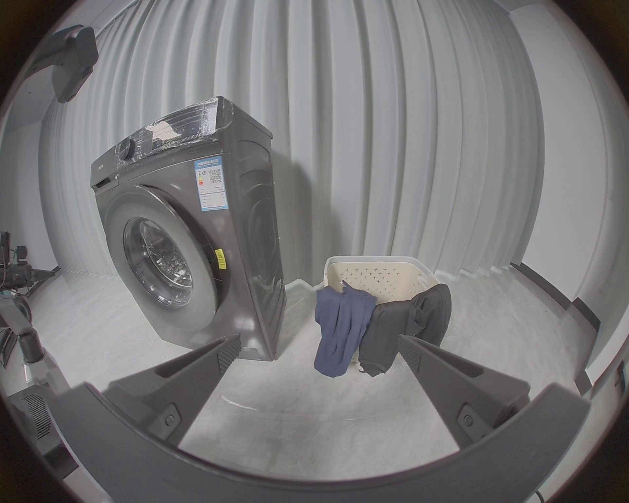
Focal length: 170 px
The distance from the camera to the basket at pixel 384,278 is 69.1 cm.
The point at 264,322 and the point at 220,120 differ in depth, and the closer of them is the point at 220,120.
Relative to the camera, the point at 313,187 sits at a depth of 78.7 cm.
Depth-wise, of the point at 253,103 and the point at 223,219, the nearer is the point at 223,219.
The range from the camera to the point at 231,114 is 27.0 cm.
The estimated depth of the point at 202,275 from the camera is 35.0 cm.
